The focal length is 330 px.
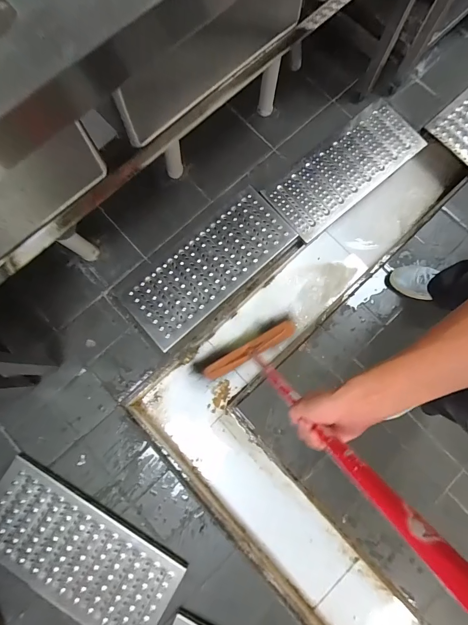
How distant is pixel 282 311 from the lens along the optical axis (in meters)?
1.148

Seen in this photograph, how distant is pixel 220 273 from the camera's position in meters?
1.032

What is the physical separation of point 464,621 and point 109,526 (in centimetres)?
100.0

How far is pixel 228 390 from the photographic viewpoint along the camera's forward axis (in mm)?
1096

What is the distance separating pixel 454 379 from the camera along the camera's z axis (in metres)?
0.329

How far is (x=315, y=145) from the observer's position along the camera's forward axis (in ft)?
3.608

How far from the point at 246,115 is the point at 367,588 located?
1.550 meters

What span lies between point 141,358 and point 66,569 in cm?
57.1

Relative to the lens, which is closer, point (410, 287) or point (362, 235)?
point (410, 287)

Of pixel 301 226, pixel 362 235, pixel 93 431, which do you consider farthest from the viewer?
pixel 362 235

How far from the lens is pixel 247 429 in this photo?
103.3 cm

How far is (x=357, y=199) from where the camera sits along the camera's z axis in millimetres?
1081

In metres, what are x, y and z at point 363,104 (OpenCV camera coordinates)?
(0.446, -0.717, 1.131)

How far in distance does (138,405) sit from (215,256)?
1.783 ft

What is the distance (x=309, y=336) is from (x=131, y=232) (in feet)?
2.166

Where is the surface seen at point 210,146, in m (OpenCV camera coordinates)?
(-0.080, -0.570, 1.131)

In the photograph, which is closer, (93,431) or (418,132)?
(93,431)

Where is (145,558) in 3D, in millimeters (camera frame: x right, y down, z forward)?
(-235, 654, 874)

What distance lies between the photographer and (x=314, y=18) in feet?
2.000

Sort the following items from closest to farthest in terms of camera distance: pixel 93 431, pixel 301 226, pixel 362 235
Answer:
pixel 93 431
pixel 301 226
pixel 362 235

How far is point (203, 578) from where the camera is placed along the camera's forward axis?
88.1 cm

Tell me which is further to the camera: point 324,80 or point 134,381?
point 324,80

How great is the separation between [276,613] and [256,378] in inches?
24.34
